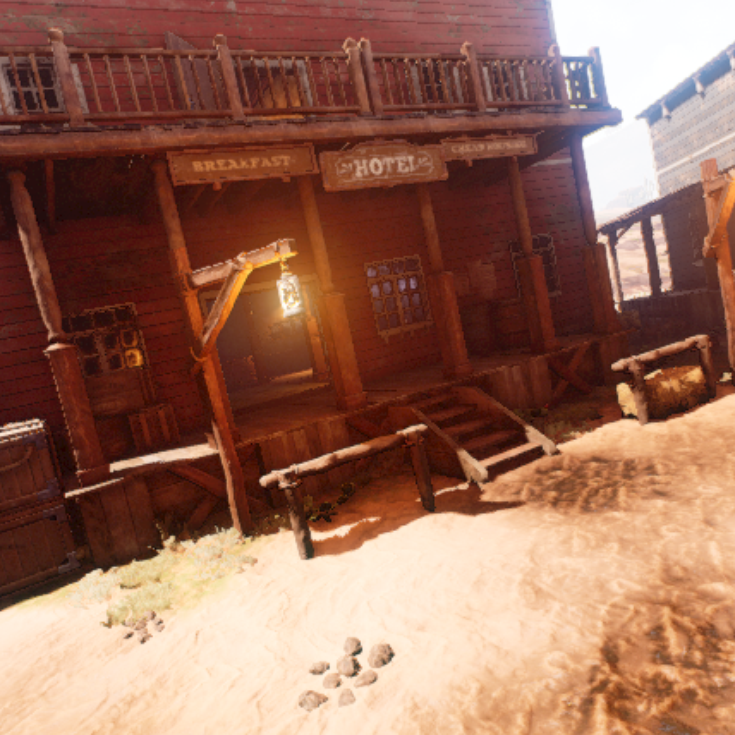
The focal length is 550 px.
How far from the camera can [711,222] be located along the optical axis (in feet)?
28.8

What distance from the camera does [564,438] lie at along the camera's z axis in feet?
25.4

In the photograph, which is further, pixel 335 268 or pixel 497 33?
pixel 497 33

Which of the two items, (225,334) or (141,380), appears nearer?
(141,380)

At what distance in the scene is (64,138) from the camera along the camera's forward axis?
5.73 metres

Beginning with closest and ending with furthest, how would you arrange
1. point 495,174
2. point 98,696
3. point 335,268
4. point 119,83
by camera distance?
point 98,696 → point 119,83 → point 335,268 → point 495,174

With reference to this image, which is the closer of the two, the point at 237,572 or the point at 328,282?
the point at 237,572

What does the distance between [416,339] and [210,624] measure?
842cm

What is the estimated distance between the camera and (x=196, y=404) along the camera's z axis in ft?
31.2

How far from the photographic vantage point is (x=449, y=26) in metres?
12.8

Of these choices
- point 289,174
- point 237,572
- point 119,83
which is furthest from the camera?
point 119,83

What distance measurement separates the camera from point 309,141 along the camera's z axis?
7.31m

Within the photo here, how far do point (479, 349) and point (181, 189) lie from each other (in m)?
6.81

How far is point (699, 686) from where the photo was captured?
2.86 metres

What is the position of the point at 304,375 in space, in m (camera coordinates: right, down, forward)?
(-2.14, 0.30, 17.95)

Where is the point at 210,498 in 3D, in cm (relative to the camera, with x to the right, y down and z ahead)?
(-203, 169, 679)

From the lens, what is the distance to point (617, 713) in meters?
2.76

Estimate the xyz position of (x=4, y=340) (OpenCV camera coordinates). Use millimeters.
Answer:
(-5653, -404, 8030)

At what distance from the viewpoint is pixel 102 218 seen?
8861 millimetres

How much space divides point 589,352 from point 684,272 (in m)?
11.8

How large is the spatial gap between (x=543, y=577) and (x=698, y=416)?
477 centimetres

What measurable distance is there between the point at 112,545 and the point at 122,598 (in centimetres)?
115

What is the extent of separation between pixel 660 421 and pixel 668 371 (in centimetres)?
97
